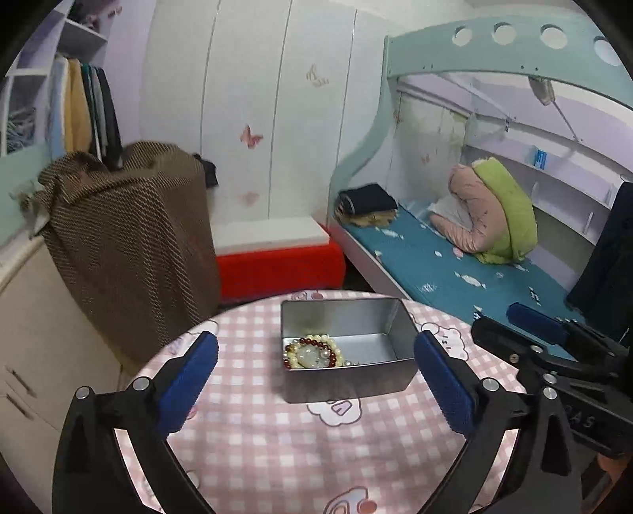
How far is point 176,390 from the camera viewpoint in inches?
2.75

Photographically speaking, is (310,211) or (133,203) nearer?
(133,203)

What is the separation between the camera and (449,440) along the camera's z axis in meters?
0.188

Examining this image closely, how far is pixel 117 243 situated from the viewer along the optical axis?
20.45 inches

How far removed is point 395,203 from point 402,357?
4.139 feet

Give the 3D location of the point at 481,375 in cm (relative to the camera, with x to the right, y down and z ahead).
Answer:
(22.8, 15.4, 26.1)

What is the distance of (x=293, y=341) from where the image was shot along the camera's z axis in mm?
292

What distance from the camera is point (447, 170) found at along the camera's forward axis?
1.702m

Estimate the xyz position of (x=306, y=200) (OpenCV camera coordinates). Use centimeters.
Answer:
(-7.0, -40.5, 151.2)

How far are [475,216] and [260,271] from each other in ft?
4.054

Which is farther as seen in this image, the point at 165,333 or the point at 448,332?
the point at 165,333

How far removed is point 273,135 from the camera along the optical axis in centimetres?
122.4

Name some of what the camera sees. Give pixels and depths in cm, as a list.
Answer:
- pink checked cloth (276,443): 19.0 cm
- brown cloth-draped box (131,237): 51.9 cm
- open silver metal tin (347,375): 21.1 cm
- red-sided platform (276,268): 125.3 cm
- blue mattress (455,273): 103.7 cm

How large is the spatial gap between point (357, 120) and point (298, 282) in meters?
1.052

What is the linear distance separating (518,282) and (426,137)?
117.6 cm

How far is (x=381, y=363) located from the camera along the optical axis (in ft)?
0.681

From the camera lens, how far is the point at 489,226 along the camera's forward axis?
1092 mm

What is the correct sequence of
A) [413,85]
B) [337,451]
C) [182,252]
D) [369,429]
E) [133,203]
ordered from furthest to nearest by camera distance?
[413,85], [182,252], [133,203], [369,429], [337,451]
